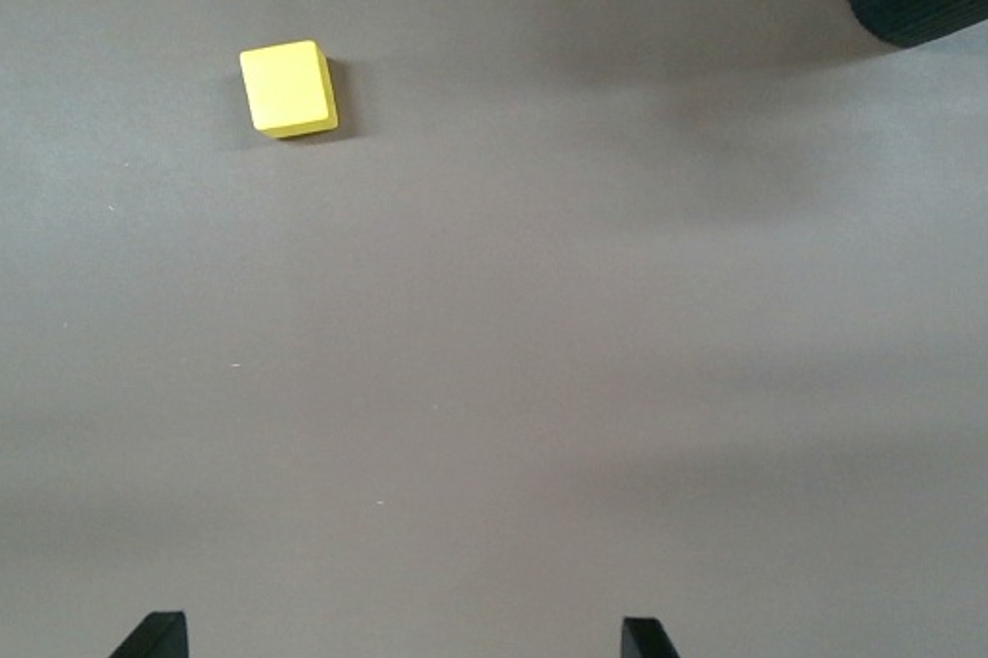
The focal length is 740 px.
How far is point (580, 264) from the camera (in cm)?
54.2
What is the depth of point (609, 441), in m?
0.57
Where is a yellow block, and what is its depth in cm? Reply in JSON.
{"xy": [288, 82], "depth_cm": 47.0}
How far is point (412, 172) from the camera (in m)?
0.53
